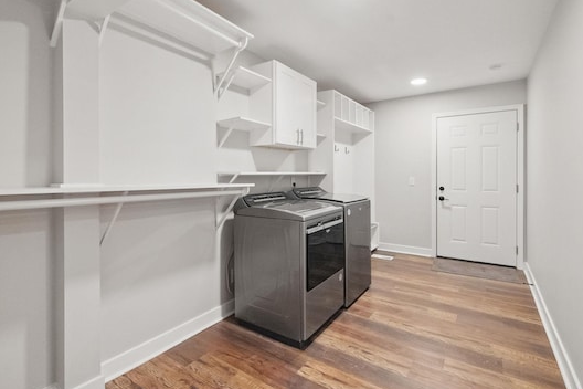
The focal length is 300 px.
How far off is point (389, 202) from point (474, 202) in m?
1.13

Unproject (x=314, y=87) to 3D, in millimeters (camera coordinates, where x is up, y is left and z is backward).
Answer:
(1169, -243, -3193)

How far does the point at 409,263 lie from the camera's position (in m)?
4.14

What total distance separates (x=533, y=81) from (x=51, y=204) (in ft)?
13.9

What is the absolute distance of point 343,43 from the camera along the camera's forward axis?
103 inches

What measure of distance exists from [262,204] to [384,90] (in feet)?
8.88

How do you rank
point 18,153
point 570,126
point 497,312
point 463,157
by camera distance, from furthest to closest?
1. point 463,157
2. point 497,312
3. point 570,126
4. point 18,153

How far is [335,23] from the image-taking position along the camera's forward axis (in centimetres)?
226

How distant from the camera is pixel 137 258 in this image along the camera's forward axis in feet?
6.13

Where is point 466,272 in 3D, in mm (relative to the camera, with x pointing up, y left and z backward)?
(-946, -2148, -3793)

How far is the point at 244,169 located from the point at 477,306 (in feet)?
8.12

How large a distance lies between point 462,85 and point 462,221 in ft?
6.10

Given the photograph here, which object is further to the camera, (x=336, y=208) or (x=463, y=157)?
(x=463, y=157)

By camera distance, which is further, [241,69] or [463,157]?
[463,157]

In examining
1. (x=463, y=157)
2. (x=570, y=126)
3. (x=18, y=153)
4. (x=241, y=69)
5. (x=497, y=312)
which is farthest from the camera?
(x=463, y=157)

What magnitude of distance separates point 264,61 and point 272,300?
225 cm

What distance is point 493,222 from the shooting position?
4.06m

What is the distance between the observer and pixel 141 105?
1834mm

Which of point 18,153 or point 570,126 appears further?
point 570,126

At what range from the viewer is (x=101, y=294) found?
170 cm

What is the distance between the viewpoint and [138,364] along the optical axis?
1.90m

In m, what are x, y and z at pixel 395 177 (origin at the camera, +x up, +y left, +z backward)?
(0.28, -1.62, -4.70)

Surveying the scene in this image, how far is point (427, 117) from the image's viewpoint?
14.4 feet
